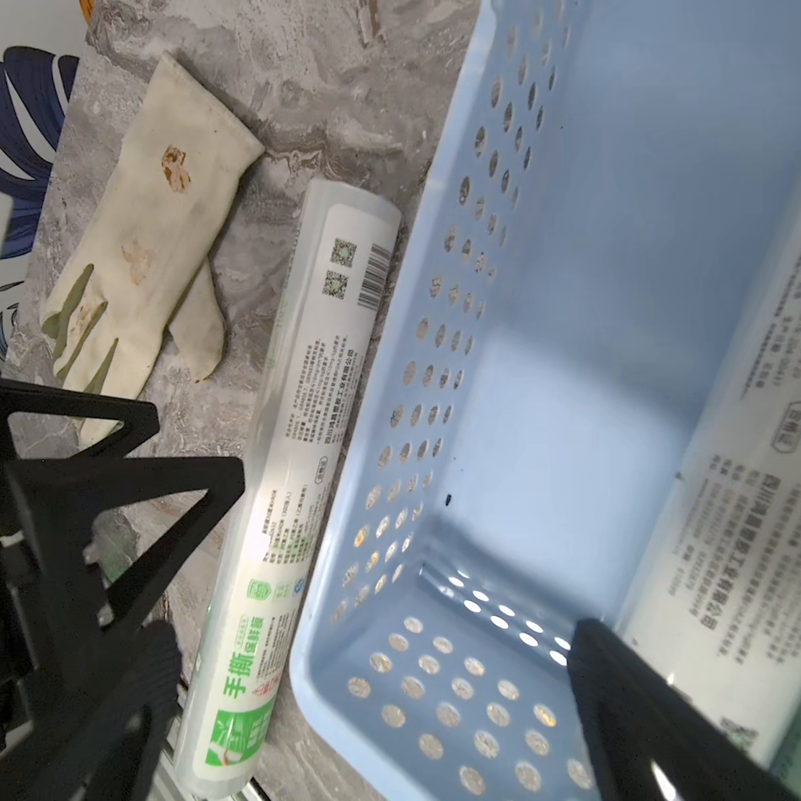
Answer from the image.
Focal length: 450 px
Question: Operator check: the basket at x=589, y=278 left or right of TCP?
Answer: right

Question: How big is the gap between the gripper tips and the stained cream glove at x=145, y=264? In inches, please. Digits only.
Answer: 12.4

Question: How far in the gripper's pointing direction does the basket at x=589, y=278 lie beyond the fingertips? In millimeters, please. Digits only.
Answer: 130

